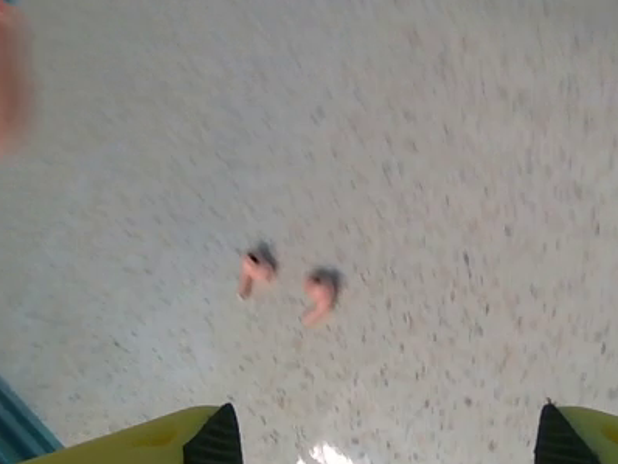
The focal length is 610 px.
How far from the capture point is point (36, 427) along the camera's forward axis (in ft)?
1.59

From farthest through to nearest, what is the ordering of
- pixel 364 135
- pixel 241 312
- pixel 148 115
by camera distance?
1. pixel 148 115
2. pixel 241 312
3. pixel 364 135

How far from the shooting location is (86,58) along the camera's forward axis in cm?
53.0

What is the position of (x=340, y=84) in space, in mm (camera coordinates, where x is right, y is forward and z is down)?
(20, 383, -94)

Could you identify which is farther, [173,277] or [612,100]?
[173,277]

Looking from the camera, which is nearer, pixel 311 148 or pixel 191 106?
pixel 311 148

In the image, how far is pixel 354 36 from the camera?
382mm

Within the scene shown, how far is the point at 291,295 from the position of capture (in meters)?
0.38

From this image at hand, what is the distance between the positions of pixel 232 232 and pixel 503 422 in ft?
0.69

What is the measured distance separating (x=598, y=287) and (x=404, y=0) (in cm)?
20.7

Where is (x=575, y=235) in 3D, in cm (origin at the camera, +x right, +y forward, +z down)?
(13.3, 29.1, 0.2)

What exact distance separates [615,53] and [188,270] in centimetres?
29.7

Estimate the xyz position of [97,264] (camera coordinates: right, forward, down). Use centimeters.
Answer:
(-15.8, 47.8, 2.4)

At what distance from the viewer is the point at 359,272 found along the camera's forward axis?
1.164ft

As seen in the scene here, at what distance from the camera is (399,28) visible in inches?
14.37

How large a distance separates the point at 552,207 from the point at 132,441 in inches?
10.46

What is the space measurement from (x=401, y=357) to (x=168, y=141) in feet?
0.79

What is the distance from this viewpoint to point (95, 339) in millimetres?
465

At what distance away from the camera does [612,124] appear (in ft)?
0.95

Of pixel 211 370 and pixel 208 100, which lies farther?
pixel 208 100

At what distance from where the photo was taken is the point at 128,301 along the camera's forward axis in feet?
1.49

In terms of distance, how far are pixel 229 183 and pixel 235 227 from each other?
0.03 m

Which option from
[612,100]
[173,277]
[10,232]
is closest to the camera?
[612,100]
